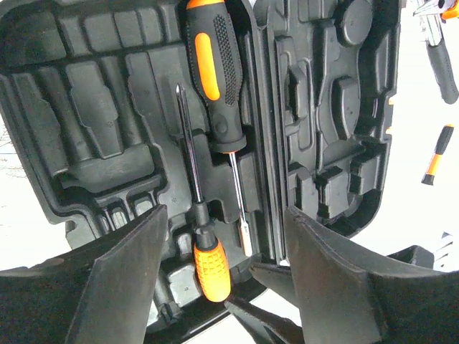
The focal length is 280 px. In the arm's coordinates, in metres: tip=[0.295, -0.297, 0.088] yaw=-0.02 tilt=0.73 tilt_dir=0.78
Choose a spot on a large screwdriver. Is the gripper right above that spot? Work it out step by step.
Large screwdriver: pixel (214, 57)
Where the gripper would land: (185, 179)
Gap right in the image: about 0.018 m
Gap up in the image: about 0.076 m
Image right, in the arm's axes = (cos(yaw), sin(yaw)) = (cos(-0.02), sin(-0.02)) = (1.000, -0.020)
Image up, in the arm's axes = (-sin(yaw), cos(yaw)) = (0.020, 1.000)
Move = gap right * image right + gap up * image up = 0.018 * (1.000, -0.020) + 0.076 * (0.020, 1.000) = (0.020, 0.076) m
New position = tip + move = (0.295, -0.297) + (0.020, 0.076) = (0.315, -0.221) m
Length of the move = sqrt(0.020^2 + 0.076^2) = 0.079 m
Lined up (within 0.02 m)? 0.079 >= 0.02, so no
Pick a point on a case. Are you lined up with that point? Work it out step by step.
Case: pixel (93, 68)
Where the gripper would land: (185, 179)
Gap right in the image: about -0.046 m
Gap up in the image: about 0.071 m
Image right, in the arm's axes = (cos(yaw), sin(yaw)) = (cos(-0.02), sin(-0.02)) = (1.000, -0.020)
Image up, in the arm's axes = (-sin(yaw), cos(yaw)) = (0.020, 1.000)
Move = gap right * image right + gap up * image up = -0.046 * (1.000, -0.020) + 0.071 * (0.020, 1.000) = (-0.045, 0.072) m
New position = tip + move = (0.295, -0.297) + (-0.045, 0.072) = (0.250, -0.225) m
Length of the move = sqrt((-0.045)^2 + 0.072^2) = 0.085 m
Lined up (within 0.02 m)? 0.085 >= 0.02, so no
